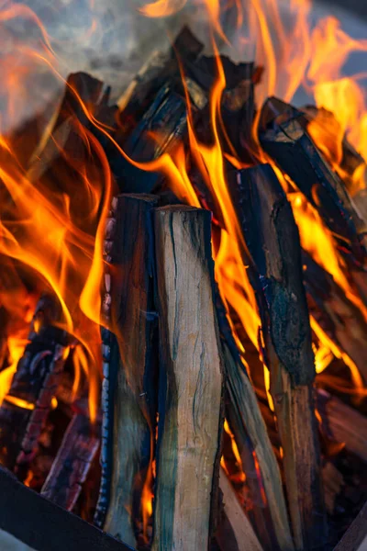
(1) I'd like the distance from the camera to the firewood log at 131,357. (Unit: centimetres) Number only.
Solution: 70.1
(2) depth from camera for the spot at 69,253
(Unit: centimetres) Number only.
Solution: 76.2
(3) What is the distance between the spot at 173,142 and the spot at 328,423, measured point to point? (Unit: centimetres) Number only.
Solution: 31.9
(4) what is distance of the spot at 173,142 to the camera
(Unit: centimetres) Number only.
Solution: 84.5
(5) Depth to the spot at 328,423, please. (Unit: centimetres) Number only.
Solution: 83.9
